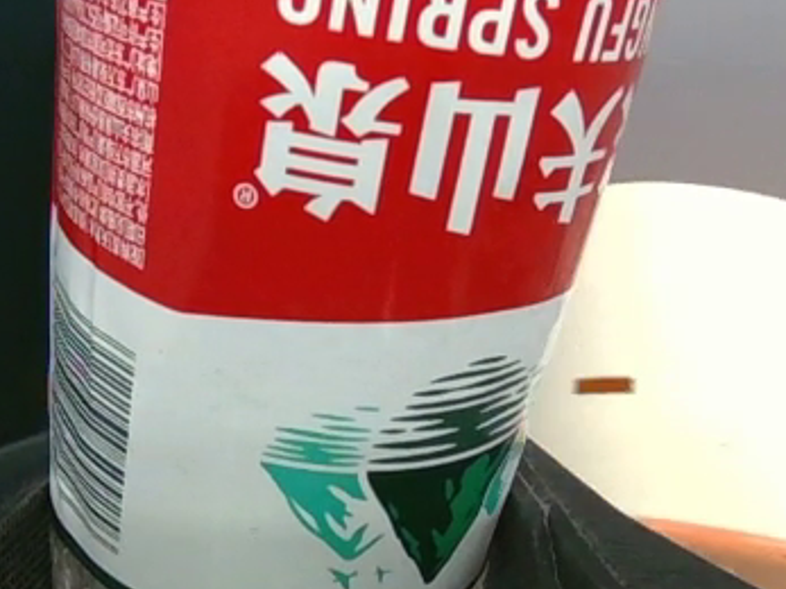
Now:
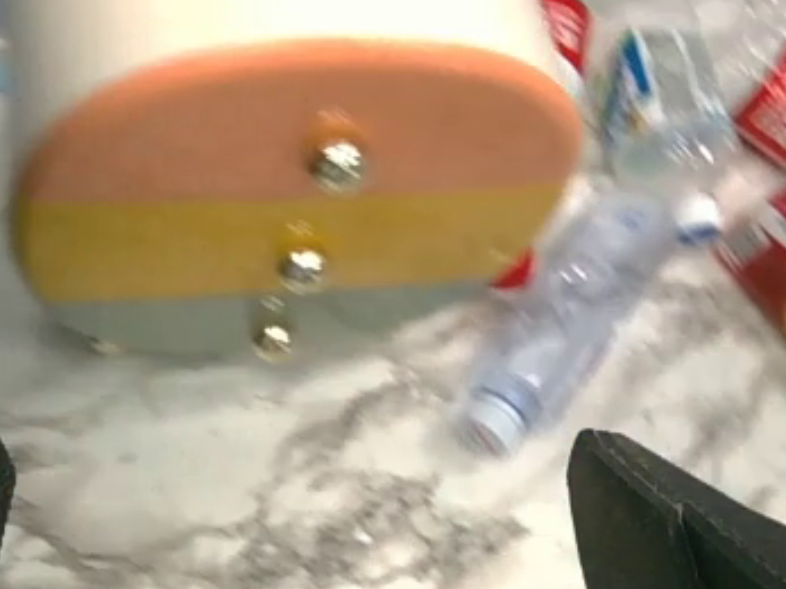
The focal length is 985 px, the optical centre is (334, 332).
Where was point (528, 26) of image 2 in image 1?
out of view
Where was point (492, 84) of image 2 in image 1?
out of view
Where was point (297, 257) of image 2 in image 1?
out of view
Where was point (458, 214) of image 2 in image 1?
out of view
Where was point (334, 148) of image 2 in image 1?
out of view
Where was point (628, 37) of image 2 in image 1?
out of view
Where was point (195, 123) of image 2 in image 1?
hidden
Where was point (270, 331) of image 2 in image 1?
out of view
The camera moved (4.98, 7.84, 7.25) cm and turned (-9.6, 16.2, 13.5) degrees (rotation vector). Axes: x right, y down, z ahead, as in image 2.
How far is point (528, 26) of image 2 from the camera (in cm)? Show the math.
Match in image 1: out of view, so can't triangulate
Depth ≈ 35.3 cm
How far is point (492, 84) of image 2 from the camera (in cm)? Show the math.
Match in image 1: out of view, so can't triangulate
Depth ≈ 33.5 cm
